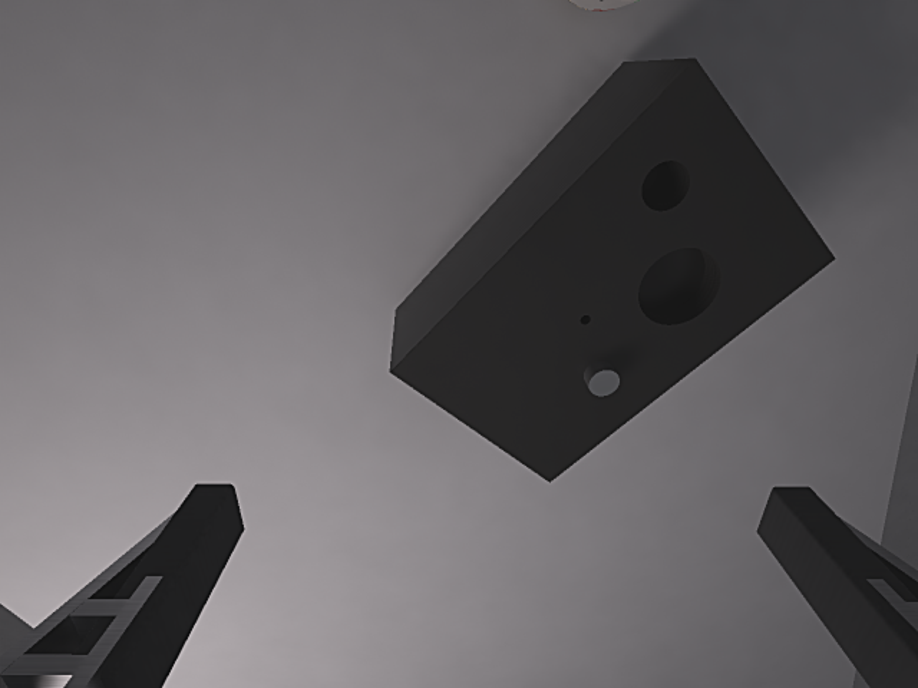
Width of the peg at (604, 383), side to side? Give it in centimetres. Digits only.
1.4
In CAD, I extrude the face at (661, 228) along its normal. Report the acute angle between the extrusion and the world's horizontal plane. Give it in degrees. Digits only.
90
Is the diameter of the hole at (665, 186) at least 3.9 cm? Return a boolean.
False
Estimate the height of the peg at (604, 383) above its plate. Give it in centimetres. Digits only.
0.8
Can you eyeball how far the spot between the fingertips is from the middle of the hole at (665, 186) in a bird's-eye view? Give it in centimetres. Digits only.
8.8
